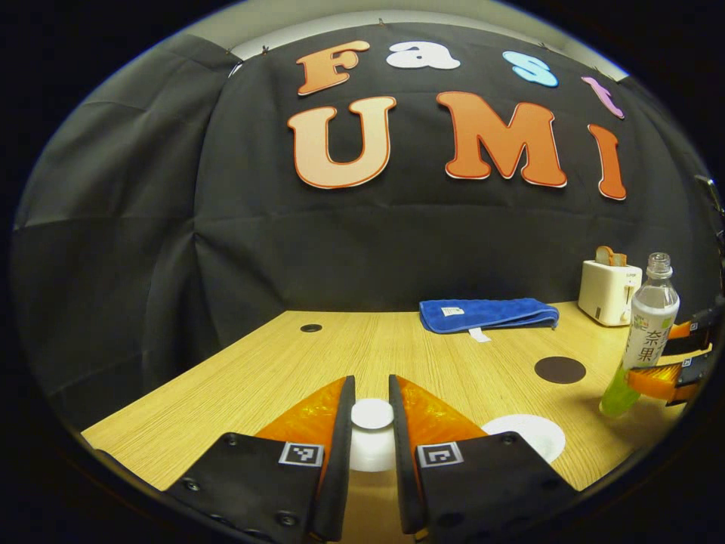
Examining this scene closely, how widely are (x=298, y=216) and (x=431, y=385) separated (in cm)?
57.6

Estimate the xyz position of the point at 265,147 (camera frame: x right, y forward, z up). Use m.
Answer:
(-0.296, 0.602, 0.429)

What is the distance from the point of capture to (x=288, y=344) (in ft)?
1.64

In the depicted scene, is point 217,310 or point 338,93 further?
point 217,310

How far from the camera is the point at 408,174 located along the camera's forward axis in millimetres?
575

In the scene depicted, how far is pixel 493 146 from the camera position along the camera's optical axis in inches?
19.06

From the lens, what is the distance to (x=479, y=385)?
30.5 cm

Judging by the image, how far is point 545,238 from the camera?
51.0 cm

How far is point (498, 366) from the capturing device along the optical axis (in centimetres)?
34.8

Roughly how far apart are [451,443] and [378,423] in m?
0.04

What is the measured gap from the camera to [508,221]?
1.770ft

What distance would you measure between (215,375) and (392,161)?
0.68 meters

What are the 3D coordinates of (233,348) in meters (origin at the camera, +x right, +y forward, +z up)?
(-0.281, 0.448, -0.187)

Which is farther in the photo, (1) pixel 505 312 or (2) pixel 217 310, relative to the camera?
(2) pixel 217 310

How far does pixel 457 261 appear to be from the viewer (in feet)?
2.00

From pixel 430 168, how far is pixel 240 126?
615 millimetres

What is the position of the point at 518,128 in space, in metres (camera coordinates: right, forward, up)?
(0.420, 0.441, 0.449)

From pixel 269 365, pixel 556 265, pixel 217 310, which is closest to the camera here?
pixel 269 365

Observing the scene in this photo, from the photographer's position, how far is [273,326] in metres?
0.61

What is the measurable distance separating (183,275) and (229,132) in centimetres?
52.7

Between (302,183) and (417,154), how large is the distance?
327mm

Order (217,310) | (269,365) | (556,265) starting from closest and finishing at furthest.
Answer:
(269,365) → (556,265) → (217,310)

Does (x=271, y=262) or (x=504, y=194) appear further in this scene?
(x=271, y=262)
